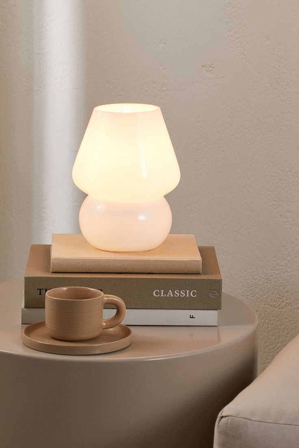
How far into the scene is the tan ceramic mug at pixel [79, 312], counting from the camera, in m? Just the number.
1.216
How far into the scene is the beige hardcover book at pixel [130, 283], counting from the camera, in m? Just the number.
1.331
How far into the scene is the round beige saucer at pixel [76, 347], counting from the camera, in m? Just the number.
1.214
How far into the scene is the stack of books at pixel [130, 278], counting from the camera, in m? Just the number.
1.331
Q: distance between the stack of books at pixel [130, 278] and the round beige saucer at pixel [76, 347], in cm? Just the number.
16.0
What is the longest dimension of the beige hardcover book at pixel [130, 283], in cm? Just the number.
28.5
